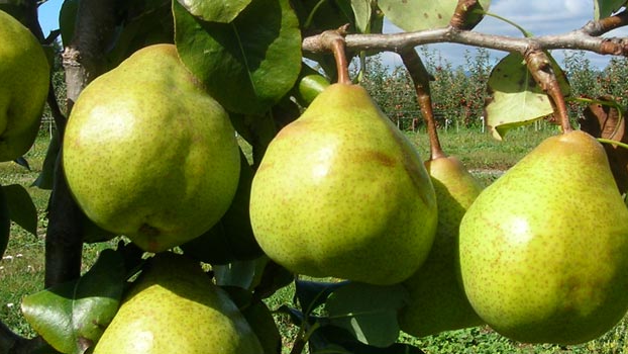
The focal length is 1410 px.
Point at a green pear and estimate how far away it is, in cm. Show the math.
Location: (551, 245)
Opposite edges: (534, 342), (572, 131)
Size in pixels = √((572 - 534)² + (342 - 131)²) = 214 px
Real size ≈ 8.7 cm
Depth = focal length · real size / size in pixels = 1410 · 8.7 / 214 = 57.3 cm
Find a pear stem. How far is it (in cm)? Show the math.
Location: (423, 97)
Opposite edges: (411, 49), (438, 158)
Size in pixels = √((438 - 411)² + (158 - 49)²) = 112 px
Real size ≈ 5.3 cm
Depth = focal length · real size / size in pixels = 1410 · 5.3 / 112 = 66.7 cm
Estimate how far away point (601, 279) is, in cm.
56.1
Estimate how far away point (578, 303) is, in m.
0.563
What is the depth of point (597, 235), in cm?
56.5
